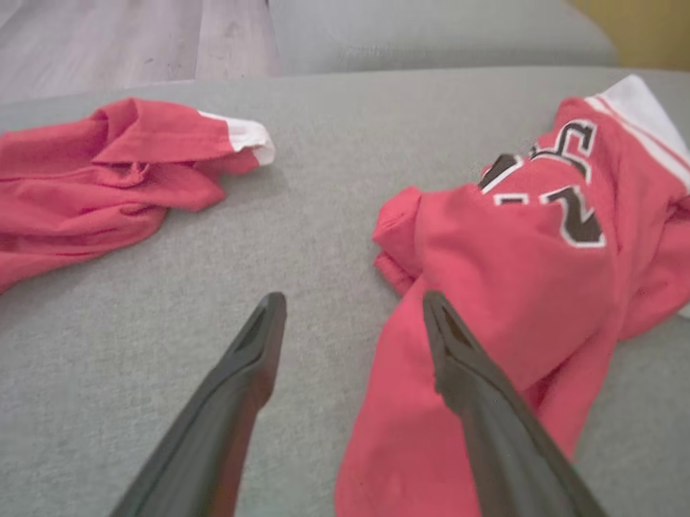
the point at (354,403) compared to the garment at (526,265), nearer: garment at (526,265)
the point at (438,205) compared to the point at (619,360), nearer: point at (438,205)
the point at (662,458) compared to the point at (356,159), nearer: point at (662,458)
the point at (263,454) compared to the point at (230,308), nearer: point at (263,454)
the garment at (526,265) ↔ the point at (230,308) distance (millimeters): 143
